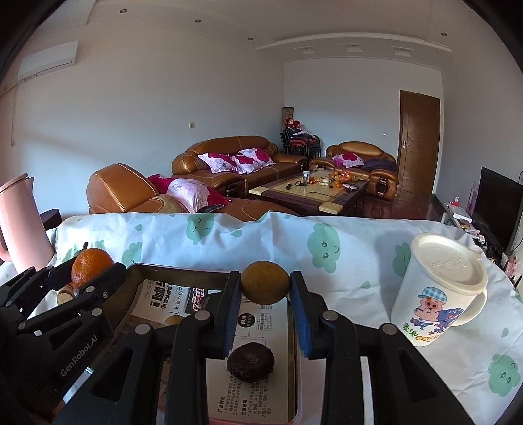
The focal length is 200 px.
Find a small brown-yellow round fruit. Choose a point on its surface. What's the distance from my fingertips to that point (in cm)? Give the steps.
Where the fingertips would meet: at (265, 280), depth ≈ 12.9 cm
Small brown-yellow round fruit: at (265, 282), depth ≈ 10.7 cm
Ahead = object depth − fingertip depth = 10.7 − 12.9 = -2.2 cm
Right of the fingertips ≈ 0.0 cm
Down from the fingertips ≈ -0.5 cm
Distance = √(ahead² + right² + down²) = √((-2.2)² + 0.0² + (-0.5)²) = 2.3 cm
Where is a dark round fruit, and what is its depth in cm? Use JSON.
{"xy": [250, 362], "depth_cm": 13.1}
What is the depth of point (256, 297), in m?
0.107
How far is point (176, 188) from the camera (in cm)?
128.7
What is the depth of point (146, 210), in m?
0.978
